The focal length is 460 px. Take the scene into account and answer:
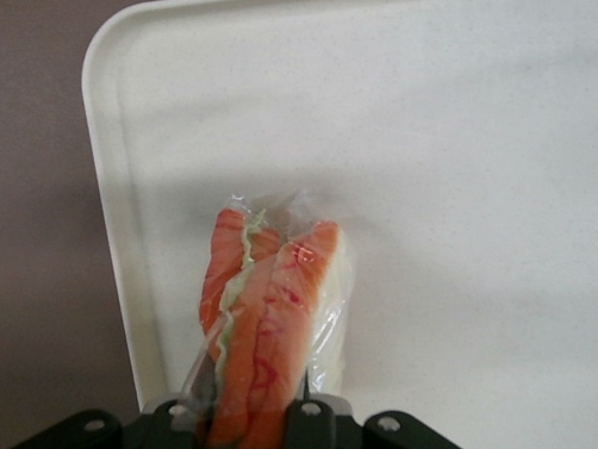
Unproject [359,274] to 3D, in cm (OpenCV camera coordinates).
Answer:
(2.8, 2.4, 21.7)

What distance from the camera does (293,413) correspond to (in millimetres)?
115

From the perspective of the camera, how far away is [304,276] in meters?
0.161

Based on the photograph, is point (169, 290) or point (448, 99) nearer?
point (448, 99)

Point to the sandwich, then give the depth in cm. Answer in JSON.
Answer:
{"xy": [267, 315], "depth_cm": 14.2}

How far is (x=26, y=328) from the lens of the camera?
243 millimetres

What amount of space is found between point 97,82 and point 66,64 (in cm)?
2.1

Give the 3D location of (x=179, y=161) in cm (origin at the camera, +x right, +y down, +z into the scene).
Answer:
(-5.6, -2.9, 21.3)

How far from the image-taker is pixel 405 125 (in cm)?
20.2

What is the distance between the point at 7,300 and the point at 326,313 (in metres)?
0.182

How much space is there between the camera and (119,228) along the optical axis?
22.0cm

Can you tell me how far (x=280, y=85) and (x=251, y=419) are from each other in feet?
0.462

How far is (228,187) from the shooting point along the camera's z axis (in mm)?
214

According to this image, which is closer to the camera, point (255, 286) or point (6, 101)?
point (255, 286)

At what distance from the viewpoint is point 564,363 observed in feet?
0.714

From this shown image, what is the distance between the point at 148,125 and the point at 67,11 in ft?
0.204

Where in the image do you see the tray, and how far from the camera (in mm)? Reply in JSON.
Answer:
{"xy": [480, 89], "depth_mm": 196}

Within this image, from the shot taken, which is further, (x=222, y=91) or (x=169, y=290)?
(x=169, y=290)

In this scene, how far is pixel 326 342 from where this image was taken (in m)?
0.158
